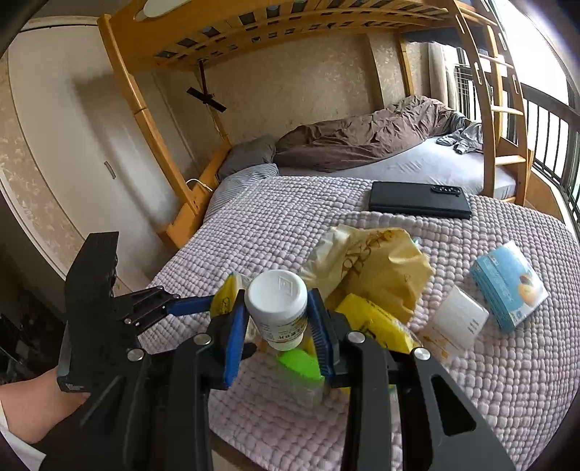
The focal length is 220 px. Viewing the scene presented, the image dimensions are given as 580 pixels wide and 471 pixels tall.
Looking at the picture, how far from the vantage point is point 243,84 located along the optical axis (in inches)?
70.10

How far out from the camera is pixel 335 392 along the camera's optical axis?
0.15m

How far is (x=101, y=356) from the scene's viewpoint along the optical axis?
0.09 metres

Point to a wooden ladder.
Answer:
(504,108)

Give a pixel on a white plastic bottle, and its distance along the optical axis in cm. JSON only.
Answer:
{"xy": [276, 308], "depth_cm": 10.2}

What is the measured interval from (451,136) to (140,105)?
2004 millimetres

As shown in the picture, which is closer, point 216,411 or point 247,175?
point 216,411

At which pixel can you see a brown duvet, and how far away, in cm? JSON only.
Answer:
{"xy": [363, 134], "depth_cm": 145.6}

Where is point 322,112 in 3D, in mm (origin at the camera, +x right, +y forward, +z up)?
(444, 2032, 1390)

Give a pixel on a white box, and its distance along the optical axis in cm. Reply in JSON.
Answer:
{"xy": [453, 325], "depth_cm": 10.5}

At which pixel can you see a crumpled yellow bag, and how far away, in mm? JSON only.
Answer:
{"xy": [377, 269], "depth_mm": 149}

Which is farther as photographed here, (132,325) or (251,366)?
(251,366)

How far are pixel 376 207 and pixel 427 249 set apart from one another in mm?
98

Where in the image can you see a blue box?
[507, 286]

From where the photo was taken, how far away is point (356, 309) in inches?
5.55

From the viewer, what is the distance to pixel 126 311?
166 mm

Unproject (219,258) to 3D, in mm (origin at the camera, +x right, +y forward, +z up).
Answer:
(-90, 328, -21)

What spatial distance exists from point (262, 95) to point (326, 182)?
2.05 meters

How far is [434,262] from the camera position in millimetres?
210

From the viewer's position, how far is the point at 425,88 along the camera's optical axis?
158.0 cm

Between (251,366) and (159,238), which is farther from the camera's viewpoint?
(159,238)

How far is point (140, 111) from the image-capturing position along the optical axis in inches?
29.23

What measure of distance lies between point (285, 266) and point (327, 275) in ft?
0.36
